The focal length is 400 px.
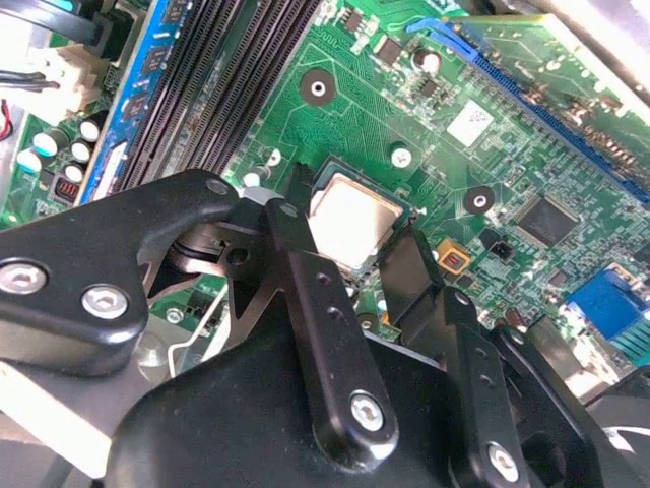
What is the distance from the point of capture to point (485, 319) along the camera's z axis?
186 mm

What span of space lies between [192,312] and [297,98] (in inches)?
4.12

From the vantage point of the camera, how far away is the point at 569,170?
15.0cm

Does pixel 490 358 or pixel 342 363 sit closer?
pixel 342 363

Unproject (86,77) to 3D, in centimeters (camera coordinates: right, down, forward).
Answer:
(-7.1, -4.9, 12.0)

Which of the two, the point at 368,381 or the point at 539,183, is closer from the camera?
the point at 368,381

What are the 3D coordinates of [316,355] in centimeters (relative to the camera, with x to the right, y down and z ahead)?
(-0.1, 2.0, 7.0)

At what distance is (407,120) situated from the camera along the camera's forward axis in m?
0.141

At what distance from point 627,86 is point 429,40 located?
0.232ft

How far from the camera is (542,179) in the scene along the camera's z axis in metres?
0.152

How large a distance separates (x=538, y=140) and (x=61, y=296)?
151 millimetres

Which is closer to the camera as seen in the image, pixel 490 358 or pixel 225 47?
pixel 490 358

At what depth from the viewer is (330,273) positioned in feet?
0.299

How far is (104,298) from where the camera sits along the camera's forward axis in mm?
63

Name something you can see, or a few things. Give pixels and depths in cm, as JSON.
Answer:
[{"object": "cpu", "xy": [350, 218], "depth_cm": 15.2}]

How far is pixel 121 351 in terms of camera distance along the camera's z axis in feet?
0.201

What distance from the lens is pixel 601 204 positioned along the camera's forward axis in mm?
157

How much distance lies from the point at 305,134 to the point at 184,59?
46 mm
